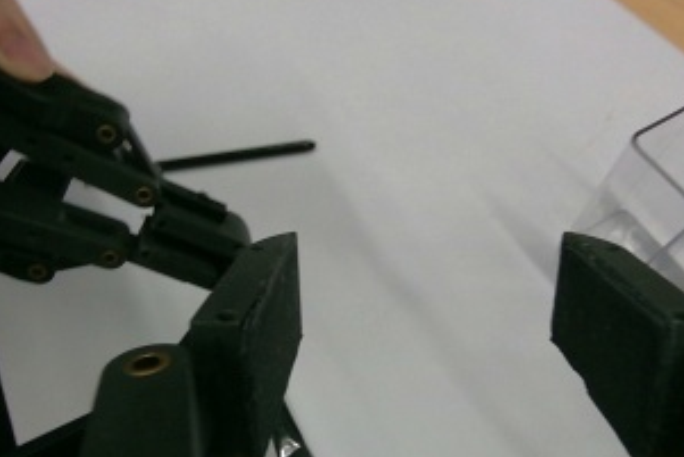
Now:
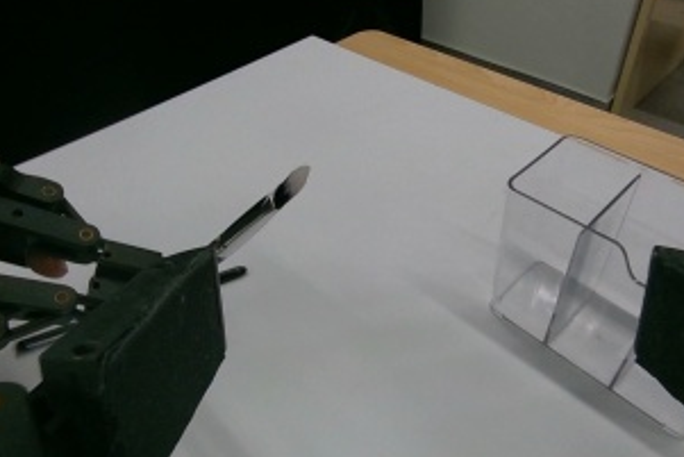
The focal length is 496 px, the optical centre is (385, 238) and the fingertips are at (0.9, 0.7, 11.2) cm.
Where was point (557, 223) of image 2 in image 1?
[675, 199]
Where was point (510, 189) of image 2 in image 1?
[632, 146]
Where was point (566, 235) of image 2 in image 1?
[680, 213]
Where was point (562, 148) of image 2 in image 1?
out of view
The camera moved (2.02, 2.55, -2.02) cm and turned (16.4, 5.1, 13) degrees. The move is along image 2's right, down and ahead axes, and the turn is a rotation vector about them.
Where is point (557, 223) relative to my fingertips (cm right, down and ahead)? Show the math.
Match in image 1: (675, 199)
Lens distortion: small
Without the rotation = (675, 199) rotated by (-16.4, -5.1, -13) degrees = (619, 282)
Parallax in x = 619 - 557 = 62 px
Pixels from centre = 619 - 385 = 234 px
Depth = (focal length × move right - pixels from centre × move ahead) / parallax = (496 × 2.02 - 234 × (-2.02)) / 62 = (1001.92 - (-472.68)) / 62 = 1474.6 / 62 = 23.8 cm
Right of the camera = (x - centre x) × depth / focal length = (557 - 385) × 23.8 / 496 = 8.3 cm
Down from the camera = (y - centre y) × depth / focal length = (223 - 238) × 23.8 / 496 = -0.7 cm
From the fingertips = (right, down, depth) - fingertips = (8.3, -0.7, 23.8) - (0.9, 0.7, 11.2) = (7.4, -1.4, 12.6) cm
Between the fingers? no
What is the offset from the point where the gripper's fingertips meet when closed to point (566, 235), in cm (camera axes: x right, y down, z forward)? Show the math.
Match in image 1: (680, 213)
Lens distortion: small
Without the rotation = (680, 213) rotated by (-16.4, -5.1, -13) degrees = (629, 294)
Parallax in x = 629 - 566 = 63 px
Pixels from centre = 629 - 385 = 244 px
Depth = (focal length × move right - pixels from centre × move ahead) / parallax = (496 × 2.02 - 244 × (-2.02)) / 63 = (1001.92 - (-492.88)) / 63 = 1494.8 / 63 = 23.7 cm
Right of the camera = (x - centre x) × depth / focal length = (566 - 385) × 23.7 / 496 = 8.6 cm
Down from the camera = (y - centre y) × depth / focal length = (235 - 238) × 23.7 / 496 = -0.1 cm
From the fingertips = (right, down, depth) - fingertips = (8.6, -0.1, 23.7) - (0.9, 0.7, 11.2) = (7.7, -0.8, 12.5) cm
Between the fingers? no
